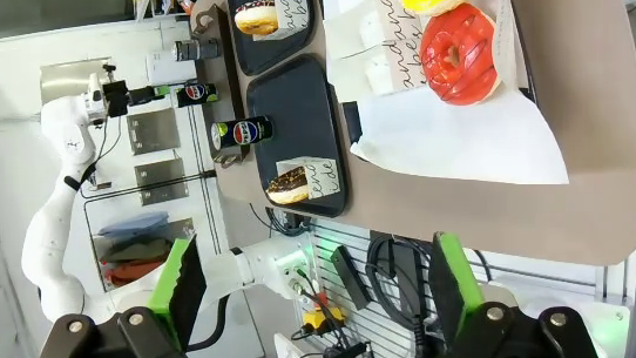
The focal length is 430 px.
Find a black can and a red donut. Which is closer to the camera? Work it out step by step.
Black can: pixel (200, 94), depth ≈ 109.5 cm
Red donut: pixel (458, 36), depth ≈ 35.5 cm
Comparison: 35.5 < 109.5
Closer: red donut
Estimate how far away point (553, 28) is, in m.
0.313
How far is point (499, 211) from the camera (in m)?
0.397
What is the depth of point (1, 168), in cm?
296.5
